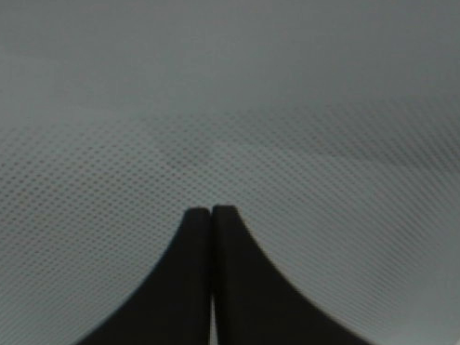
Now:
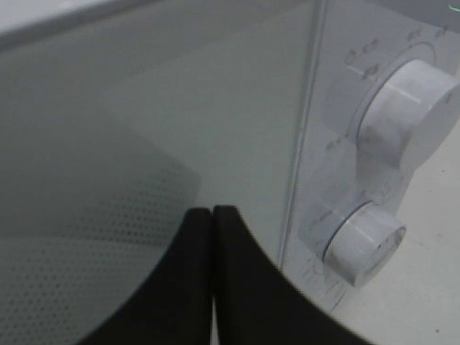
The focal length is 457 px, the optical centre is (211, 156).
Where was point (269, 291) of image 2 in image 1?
on the gripper
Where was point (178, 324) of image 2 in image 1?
on the gripper
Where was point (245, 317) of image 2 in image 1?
on the gripper
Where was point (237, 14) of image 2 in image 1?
out of view
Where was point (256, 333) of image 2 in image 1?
on the gripper
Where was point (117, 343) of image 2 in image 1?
on the gripper
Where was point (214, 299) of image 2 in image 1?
on the gripper
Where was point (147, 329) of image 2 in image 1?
on the gripper
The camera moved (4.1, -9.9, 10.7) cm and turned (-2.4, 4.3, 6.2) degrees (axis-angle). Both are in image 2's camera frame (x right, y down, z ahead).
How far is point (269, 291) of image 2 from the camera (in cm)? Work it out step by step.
Match in image 1: it moves with the camera, so can't triangulate
Estimated depth ~ 8.0 cm
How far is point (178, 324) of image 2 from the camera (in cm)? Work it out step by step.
Match in image 1: it moves with the camera, so can't triangulate
Estimated depth ~ 7.0 cm
